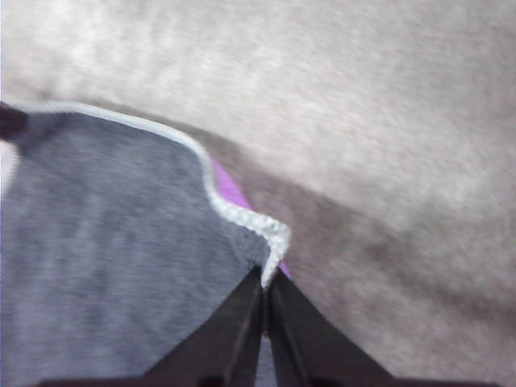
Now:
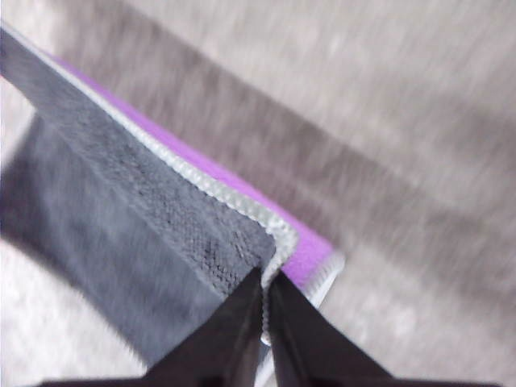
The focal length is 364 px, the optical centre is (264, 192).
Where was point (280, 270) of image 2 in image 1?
on the gripper
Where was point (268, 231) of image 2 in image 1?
moved
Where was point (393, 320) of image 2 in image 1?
out of view
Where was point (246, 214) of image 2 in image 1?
moved
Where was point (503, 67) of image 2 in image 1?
[415, 221]
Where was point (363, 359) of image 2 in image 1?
on the gripper
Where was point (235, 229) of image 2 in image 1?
moved
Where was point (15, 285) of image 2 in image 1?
out of view
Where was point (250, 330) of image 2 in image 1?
on the gripper
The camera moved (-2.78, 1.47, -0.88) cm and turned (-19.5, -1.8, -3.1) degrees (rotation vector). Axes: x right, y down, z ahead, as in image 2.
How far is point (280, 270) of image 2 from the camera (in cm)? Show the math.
Match in image 1: it moves with the camera, so can't triangulate
Depth by eye ≈ 11.9 cm
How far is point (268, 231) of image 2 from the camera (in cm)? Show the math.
Match in image 1: it moved, so can't triangulate
Depth by eye ≈ 12.1 cm
